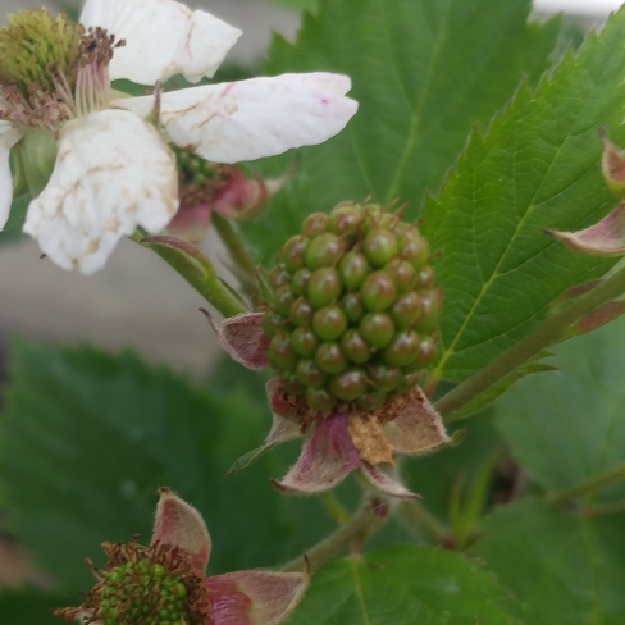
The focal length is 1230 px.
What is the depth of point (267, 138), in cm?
11.1
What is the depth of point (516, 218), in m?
0.12
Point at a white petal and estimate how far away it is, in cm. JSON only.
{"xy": [254, 115], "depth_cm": 11.1}
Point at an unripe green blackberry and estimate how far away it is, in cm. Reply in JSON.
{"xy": [354, 308], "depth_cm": 10.7}
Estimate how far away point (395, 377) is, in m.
0.11
